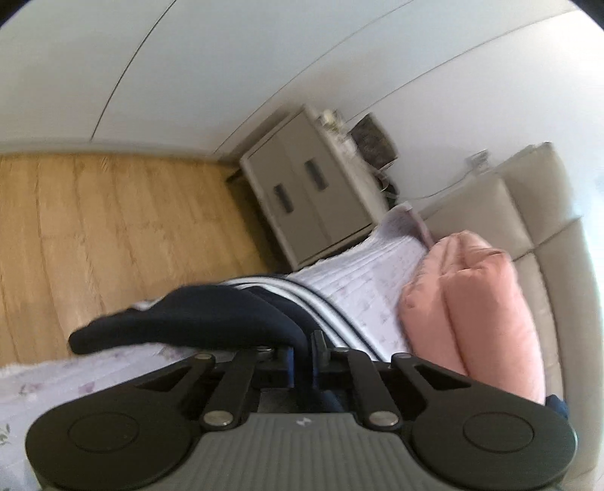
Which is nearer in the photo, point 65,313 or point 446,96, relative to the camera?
point 65,313

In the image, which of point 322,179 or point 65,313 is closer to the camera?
point 65,313

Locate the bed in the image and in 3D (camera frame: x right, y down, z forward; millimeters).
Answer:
[374, 287], at (98, 26, 381)

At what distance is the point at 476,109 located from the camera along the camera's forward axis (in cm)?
88.5

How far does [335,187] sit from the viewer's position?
2.908ft

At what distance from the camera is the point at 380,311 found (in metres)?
0.353

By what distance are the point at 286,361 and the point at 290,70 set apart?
0.949m

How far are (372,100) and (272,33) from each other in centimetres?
68.0

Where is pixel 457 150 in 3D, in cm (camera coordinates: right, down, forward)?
(64.7, -49.9, 97.9)

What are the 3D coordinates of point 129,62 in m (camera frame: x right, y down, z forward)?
(-0.425, -0.503, 0.446)

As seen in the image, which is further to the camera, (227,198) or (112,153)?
(227,198)

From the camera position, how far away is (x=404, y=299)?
373mm

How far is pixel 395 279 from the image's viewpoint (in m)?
0.448

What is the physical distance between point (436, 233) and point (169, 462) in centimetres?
92.8

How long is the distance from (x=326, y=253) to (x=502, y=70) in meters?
1.147

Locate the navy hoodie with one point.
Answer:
[196, 321]

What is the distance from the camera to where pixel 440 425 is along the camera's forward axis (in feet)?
0.181

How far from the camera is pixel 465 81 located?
0.866m

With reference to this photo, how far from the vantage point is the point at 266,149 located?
1012mm
